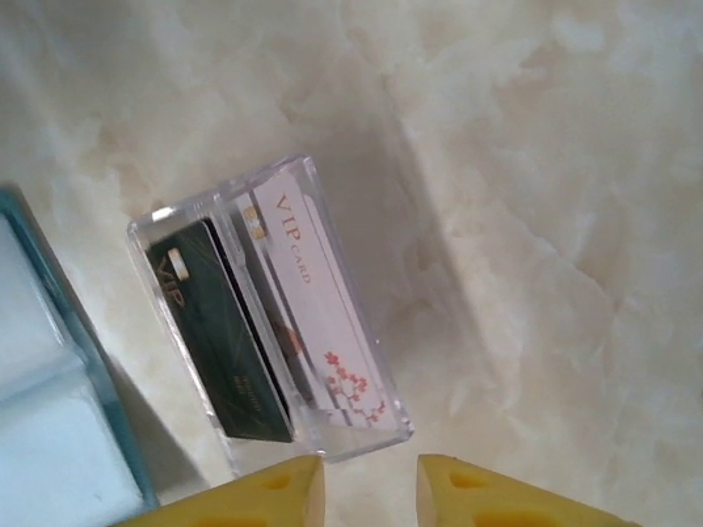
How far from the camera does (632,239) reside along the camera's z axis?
0.241 m

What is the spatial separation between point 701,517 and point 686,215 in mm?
157

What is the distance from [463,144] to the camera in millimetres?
232

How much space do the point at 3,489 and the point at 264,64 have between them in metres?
0.206

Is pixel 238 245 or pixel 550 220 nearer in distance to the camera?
pixel 238 245

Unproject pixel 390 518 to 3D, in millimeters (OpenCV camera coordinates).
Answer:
(18, 122, 241)

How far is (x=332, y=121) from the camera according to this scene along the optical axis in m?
0.227

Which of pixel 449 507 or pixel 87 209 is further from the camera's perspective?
pixel 87 209

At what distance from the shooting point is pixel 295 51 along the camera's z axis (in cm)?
22.4

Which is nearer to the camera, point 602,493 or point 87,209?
point 87,209

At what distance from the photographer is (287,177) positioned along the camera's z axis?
169mm

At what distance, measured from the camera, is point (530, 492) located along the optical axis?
0.073 m

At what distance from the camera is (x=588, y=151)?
0.776 ft

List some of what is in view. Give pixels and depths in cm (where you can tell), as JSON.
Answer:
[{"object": "card holder", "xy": [261, 312], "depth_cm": 17.6}, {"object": "clear plastic tray", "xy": [388, 426]}]

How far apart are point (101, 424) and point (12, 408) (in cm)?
3.8

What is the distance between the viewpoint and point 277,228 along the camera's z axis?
0.587 feet

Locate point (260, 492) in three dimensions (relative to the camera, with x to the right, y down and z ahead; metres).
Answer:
(-0.013, 0.034, 0.074)

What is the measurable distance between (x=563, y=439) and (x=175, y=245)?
0.200 meters
